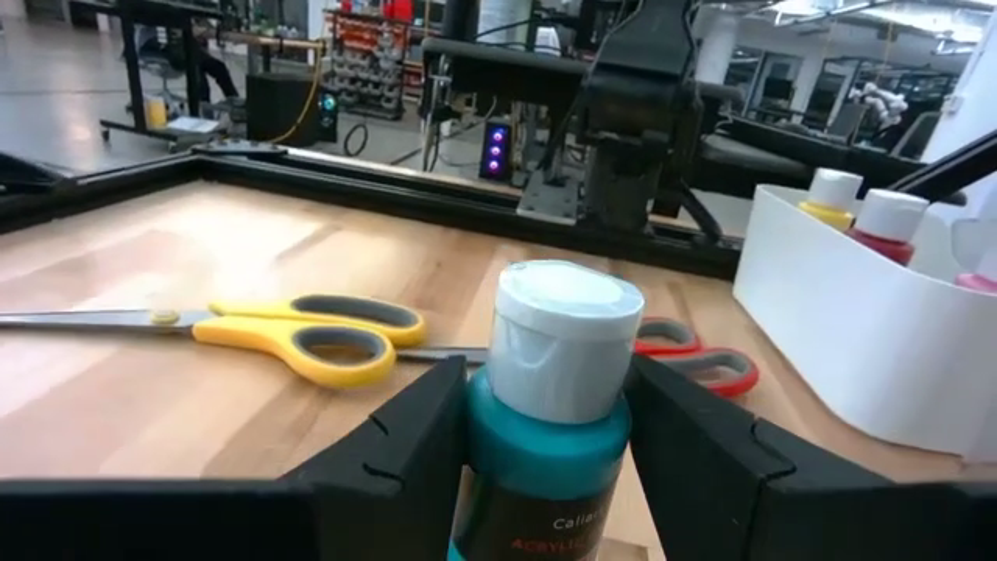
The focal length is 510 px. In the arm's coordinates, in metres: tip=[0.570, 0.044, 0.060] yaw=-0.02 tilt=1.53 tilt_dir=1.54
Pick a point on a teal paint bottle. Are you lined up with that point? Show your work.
Teal paint bottle: pixel (549, 452)
Spot straight below the gripper: (549, 373)
Error right in the picture ≈ -0.002 m
Error up in the picture ≈ -0.026 m
Picture right, in the arm's axes = (cos(yaw), sin(yaw)) = (cos(-0.02), sin(-0.02)) = (1.000, -0.020)
Picture up, in the arm's axes = (-sin(yaw), cos(yaw)) = (0.020, 1.000)
Move = error right × picture right + error up × picture up = -0.002 × (1.000, -0.020) + (-0.026) × (0.020, 1.000) = (-0.003, -0.026) m
Goal = tip + move = (0.570, 0.044) + (-0.003, -0.026) = (0.567, 0.018) m
Length of the move = √((-0.003)² + (-0.026)²) = 0.026 m
Lined up (within 0.02 m)? 0.026 ≥ 0.02, so no
